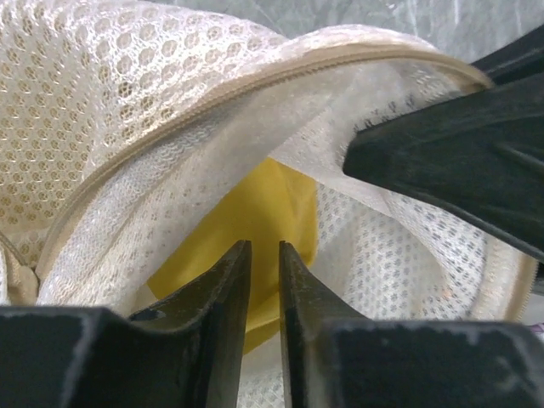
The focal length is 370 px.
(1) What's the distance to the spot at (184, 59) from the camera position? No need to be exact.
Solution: 9 centimetres from the camera.
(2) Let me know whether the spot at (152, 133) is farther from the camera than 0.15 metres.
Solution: Nope.
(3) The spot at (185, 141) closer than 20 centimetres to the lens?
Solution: Yep.
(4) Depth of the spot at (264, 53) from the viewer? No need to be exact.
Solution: It's 8 centimetres away.
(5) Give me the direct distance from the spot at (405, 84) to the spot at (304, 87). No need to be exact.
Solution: About 2 centimetres.
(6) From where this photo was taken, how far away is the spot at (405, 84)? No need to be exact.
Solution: The spot at (405, 84) sits about 8 centimetres away.
